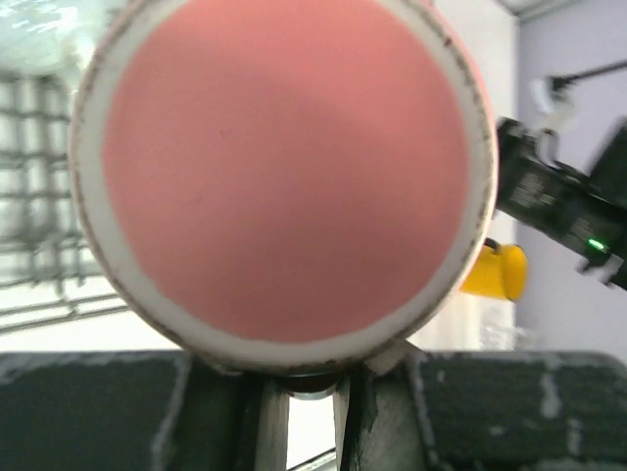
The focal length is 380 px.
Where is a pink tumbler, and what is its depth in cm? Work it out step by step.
Pixel: (284, 159)
Edges: (73, 187), (495, 187)
Size in the image = 495 - 73 = 422 px
Physical size ≈ 7.1 cm
Depth = focal length * physical size / size in the image = 380 * 7.1 / 422 = 6.4 cm
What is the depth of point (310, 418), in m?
0.440
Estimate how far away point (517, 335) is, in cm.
78.7
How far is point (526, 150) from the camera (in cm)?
34.9
